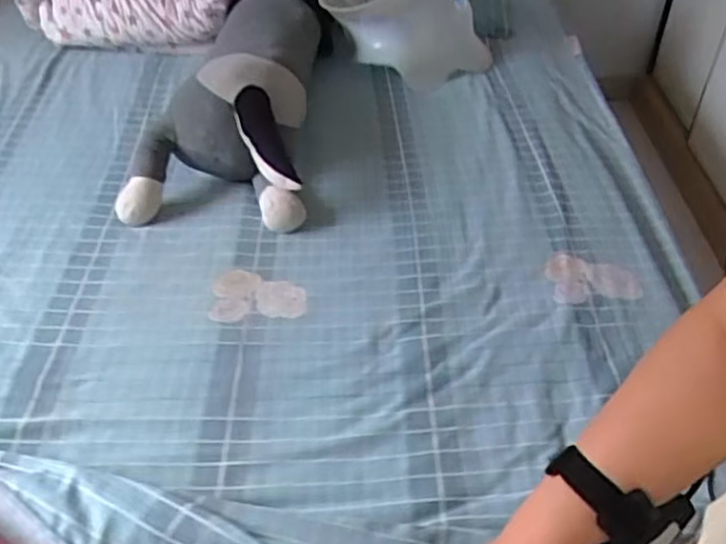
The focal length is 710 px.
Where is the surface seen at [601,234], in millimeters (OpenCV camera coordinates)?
(429, -67, 1269)

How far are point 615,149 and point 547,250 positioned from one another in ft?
1.248

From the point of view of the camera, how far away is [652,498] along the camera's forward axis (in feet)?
1.479

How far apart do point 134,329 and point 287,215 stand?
1.099ft

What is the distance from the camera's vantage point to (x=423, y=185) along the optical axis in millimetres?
1362

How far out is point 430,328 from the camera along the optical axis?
111.4 cm

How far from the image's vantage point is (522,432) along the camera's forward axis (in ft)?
3.203

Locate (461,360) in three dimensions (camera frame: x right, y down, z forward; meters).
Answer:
(0.149, 0.133, 1.076)

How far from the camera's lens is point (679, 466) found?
44.3 cm

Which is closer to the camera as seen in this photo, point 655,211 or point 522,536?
point 522,536

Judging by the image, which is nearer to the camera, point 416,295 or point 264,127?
point 416,295

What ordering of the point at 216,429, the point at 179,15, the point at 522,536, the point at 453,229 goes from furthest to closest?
the point at 179,15, the point at 453,229, the point at 216,429, the point at 522,536

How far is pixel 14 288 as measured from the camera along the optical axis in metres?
1.172

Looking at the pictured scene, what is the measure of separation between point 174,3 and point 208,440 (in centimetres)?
116.6

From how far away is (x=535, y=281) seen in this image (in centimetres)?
119.1

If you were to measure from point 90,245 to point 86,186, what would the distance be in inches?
7.47

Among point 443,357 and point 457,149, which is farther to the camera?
point 457,149

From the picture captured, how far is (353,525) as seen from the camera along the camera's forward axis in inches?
32.63

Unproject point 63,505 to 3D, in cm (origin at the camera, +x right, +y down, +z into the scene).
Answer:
(-34.6, 27.0, 84.1)

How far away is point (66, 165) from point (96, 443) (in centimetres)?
69.1

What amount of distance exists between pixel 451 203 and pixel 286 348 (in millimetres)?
445

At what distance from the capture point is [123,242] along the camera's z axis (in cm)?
127.4

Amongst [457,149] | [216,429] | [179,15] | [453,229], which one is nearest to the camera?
[216,429]
